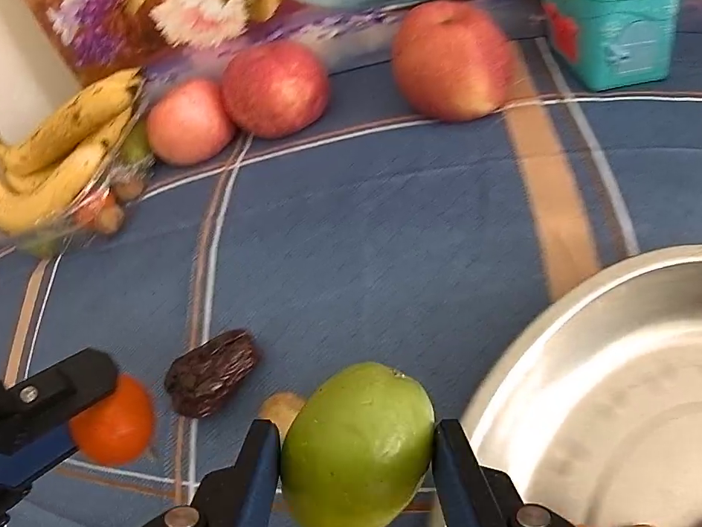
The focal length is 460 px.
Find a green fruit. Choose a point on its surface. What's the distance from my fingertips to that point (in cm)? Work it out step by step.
Where the fingertips would meet: at (355, 440), depth ≈ 12.9 cm
Green fruit: at (358, 452), depth ≈ 10.4 cm
Ahead = object depth − fingertip depth = 10.4 − 12.9 = -2.5 cm
Right of the fingertips ≈ 0.0 cm
Down from the fingertips ≈ -0.4 cm
Distance = √(ahead² + right² + down²) = √((-2.5)² + 0.0² + (-0.4)²) = 2.5 cm
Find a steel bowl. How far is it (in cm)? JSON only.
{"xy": [688, 325], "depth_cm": 16.4}
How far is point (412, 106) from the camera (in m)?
0.287
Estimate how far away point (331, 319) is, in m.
0.232
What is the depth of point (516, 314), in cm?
19.8
